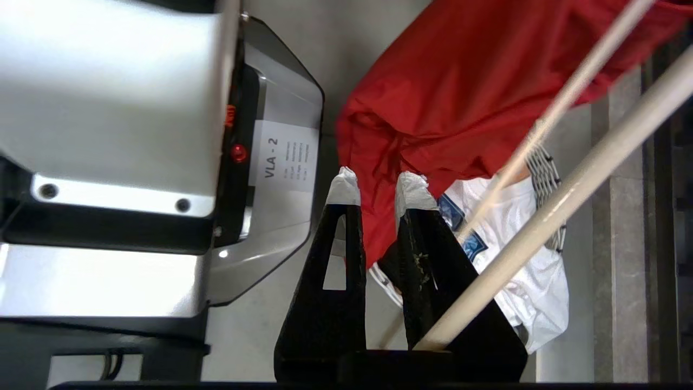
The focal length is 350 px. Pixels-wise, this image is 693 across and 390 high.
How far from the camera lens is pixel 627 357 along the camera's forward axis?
2.187 feet

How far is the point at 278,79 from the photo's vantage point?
1.779 ft

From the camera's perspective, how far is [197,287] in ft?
0.951

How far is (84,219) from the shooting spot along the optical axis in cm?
27.0

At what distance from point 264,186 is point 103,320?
0.923ft

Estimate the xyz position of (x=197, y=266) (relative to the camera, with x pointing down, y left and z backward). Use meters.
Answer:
(0.058, 0.127, -0.293)

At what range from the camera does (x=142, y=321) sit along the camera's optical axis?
0.892 ft

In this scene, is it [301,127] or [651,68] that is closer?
[301,127]

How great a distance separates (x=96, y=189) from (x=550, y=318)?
1.814ft

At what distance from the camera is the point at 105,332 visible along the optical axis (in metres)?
0.263

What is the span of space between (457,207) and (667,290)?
50.7cm

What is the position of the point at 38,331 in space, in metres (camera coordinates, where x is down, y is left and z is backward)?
(0.098, 0.228, -0.255)

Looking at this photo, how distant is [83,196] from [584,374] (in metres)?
0.969

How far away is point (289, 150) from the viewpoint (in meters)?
0.531

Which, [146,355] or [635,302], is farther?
[635,302]

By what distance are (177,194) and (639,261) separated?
0.790 metres

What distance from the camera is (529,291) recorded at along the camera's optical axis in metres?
0.485

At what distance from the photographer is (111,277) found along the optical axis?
0.886 ft

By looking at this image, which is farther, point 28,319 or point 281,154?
point 281,154

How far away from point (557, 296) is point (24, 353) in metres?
0.587

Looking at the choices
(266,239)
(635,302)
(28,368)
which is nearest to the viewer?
(28,368)

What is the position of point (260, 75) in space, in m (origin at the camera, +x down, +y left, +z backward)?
(-0.187, 0.135, -0.533)

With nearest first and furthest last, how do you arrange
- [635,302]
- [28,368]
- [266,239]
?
[28,368] → [266,239] → [635,302]
